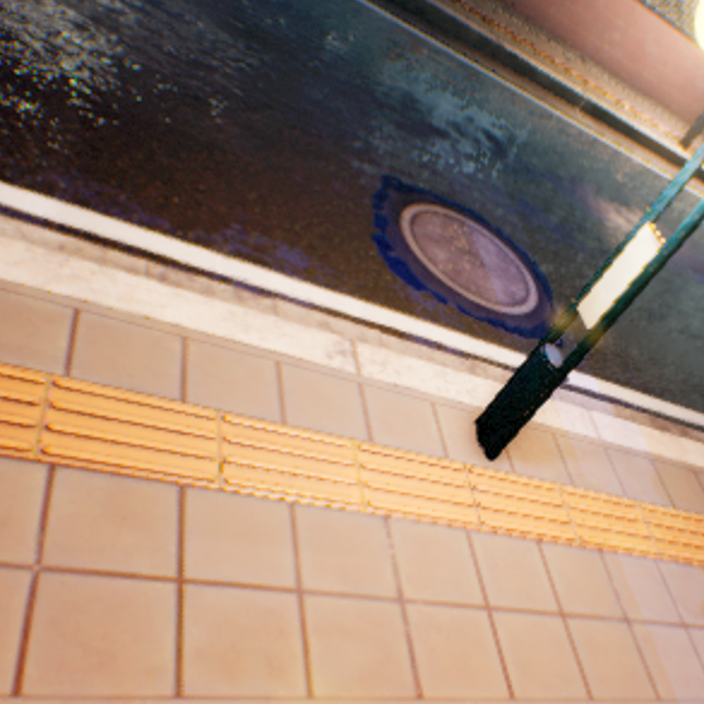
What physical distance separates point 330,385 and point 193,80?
2.66m

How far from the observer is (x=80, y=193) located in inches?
143

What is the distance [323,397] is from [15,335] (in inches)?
39.9

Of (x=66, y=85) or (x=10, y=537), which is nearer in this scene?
(x=10, y=537)

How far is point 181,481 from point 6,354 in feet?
2.07

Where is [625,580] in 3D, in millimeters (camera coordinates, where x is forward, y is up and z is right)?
(3022, -964, 1153)

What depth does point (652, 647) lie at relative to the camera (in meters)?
2.79

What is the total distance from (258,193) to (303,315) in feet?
3.17

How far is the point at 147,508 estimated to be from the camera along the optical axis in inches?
91.7

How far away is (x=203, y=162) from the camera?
4.31 m

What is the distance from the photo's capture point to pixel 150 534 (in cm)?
227

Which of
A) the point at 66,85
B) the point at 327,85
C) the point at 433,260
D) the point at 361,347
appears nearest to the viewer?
the point at 361,347

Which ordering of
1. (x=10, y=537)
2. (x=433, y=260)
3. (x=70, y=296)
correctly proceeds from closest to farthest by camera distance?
(x=10, y=537) < (x=70, y=296) < (x=433, y=260)

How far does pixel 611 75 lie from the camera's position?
37.4 feet

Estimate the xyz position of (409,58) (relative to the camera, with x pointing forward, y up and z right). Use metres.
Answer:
(7.52, 2.76, 0.61)

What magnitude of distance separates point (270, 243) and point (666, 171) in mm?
7701

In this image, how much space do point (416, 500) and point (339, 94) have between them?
398 centimetres

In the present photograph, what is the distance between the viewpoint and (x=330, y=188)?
4.79m

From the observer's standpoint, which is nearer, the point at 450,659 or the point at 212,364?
the point at 450,659

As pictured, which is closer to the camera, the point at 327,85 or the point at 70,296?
the point at 70,296

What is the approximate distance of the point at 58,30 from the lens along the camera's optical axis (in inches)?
181

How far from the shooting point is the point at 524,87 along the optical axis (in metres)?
9.04

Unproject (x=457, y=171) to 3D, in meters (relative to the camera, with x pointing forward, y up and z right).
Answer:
(6.04, 1.39, 0.86)
